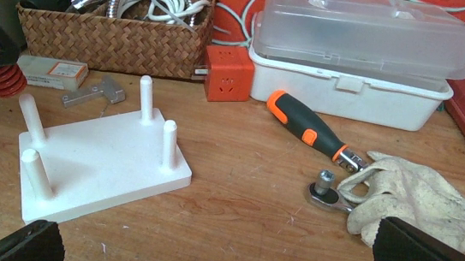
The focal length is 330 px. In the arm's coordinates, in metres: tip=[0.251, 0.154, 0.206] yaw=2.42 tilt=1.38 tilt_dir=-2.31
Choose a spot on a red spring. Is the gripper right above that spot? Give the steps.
Red spring: at (5, 80)
Going straight down, the gripper lands: below the picture
Error right in the picture ≈ -0.169 m
Error up in the picture ≈ 0.174 m
Picture right, in the arm's axes = (cos(yaw), sin(yaw)) = (cos(2.42), sin(2.42)) = (-0.751, 0.661)
Picture up, in the arm's axes = (-sin(yaw), cos(yaw)) = (-0.661, -0.751)
Move = error right × picture right + error up × picture up = -0.169 × (-0.751, 0.661) + 0.174 × (-0.661, -0.751) = (0.012, -0.242) m
New position = tip + move = (0.251, 0.154) + (0.012, -0.242) = (0.263, -0.088) m
Distance to move = √(0.012² + (-0.242)²) = 0.242 m
Lined up (within 0.02 m)? 0.242 ≥ 0.02, so no
